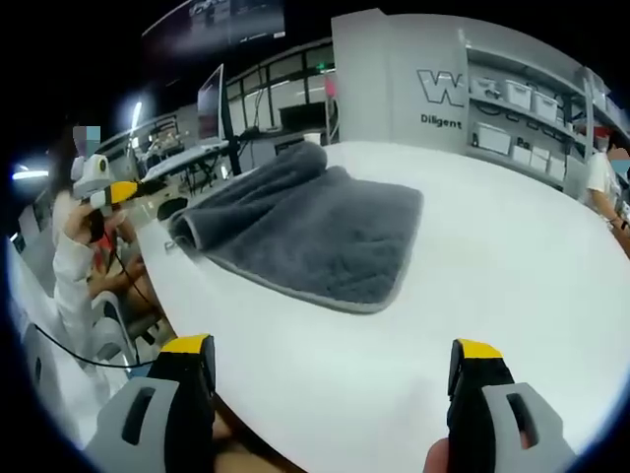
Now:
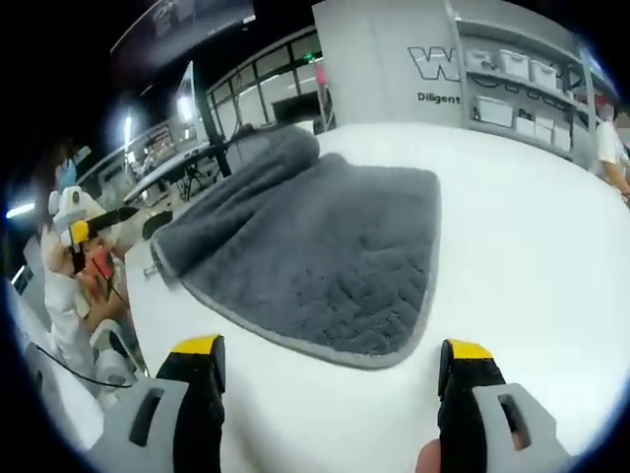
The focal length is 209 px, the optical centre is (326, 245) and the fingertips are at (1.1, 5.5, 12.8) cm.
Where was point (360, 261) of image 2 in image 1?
[354, 247]
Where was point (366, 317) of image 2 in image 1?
[358, 281]
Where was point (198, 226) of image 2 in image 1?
[224, 211]
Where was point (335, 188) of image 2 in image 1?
[338, 195]
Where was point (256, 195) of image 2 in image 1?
[272, 194]
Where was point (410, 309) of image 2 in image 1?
[388, 279]
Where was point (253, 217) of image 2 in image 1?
[272, 210]
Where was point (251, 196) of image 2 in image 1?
[268, 194]
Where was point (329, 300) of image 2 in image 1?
[331, 269]
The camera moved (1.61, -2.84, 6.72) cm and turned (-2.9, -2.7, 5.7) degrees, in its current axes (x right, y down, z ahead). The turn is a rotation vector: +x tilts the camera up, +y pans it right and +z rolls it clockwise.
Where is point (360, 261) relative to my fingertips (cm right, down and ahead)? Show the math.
Same point in image 1: (354, 247)
Lens distortion: small
With the camera's turn undone = (354, 247) rotated by (2.9, 2.7, -5.7) degrees = (364, 233)
Shift in y = 233 − 261 = -28 px
Pixels from centre = 233 − 245 = -12 px
Depth = (focal length × move down − pixels from centre × move ahead) ÷ shift = (209 × (-2.84) − (-12) × 6.72) ÷ (-28) = (-593.56 − (-80.64)) ÷ (-28) = -512.92 ÷ (-28) = 18.3 cm
Right of the camera = (x − centre x) × depth ÷ focal length = (360 − 326) × 18.3 ÷ 209 = 3.0 cm
Down from the camera = (y − centre y) × depth ÷ focal length = (261 − 245) × 18.3 ÷ 209 = 1.4 cm
Offset = (right, down, depth) − fingertips = (3.0, 1.4, 18.3) − (1.1, 5.5, 12.8) = (1.9, -4.1, 5.5) cm
Is that point where the fingertips would close? no
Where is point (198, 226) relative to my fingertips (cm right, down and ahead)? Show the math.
Same point in image 1: (224, 211)
Lens distortion: too large to triangulate
Estimated depth ≈ 21.7 cm
Right of the camera ≈ -15.5 cm
Down from the camera ≈ -2.4 cm
Offset = (right, down, depth) − fingertips = (-15.5, -2.4, 21.7) − (1.1, 5.5, 12.8) = (-16.6, -7.9, 8.9) cm
Is that point where the fingertips would close? no
